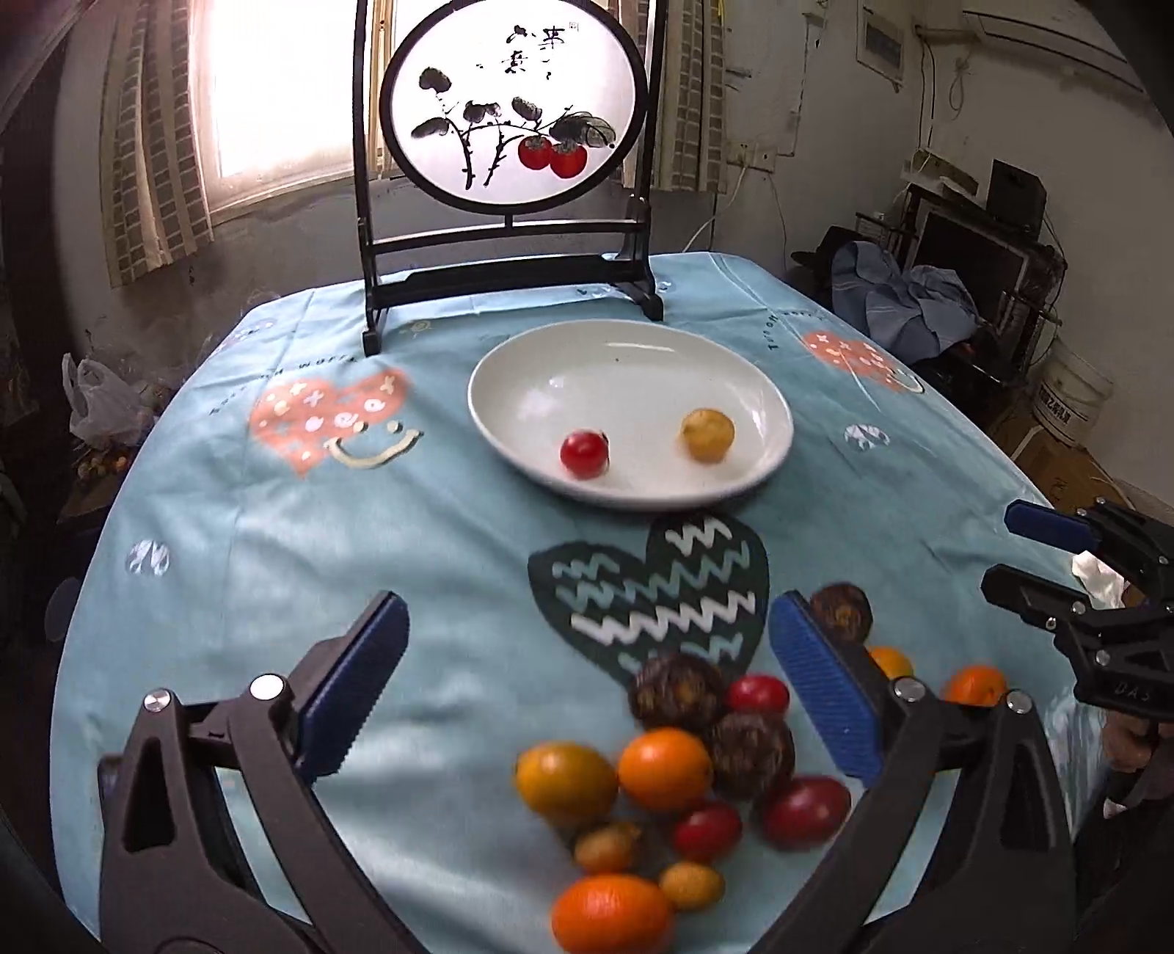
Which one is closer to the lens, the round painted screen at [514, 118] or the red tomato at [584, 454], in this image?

The closer one is the red tomato.

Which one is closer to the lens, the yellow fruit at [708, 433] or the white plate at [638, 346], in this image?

The closer one is the yellow fruit.

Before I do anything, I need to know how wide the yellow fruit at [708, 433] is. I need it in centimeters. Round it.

That'd be about 4 cm.

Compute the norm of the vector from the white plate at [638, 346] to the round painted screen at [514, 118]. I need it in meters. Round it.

Around 0.31 m, point to point.

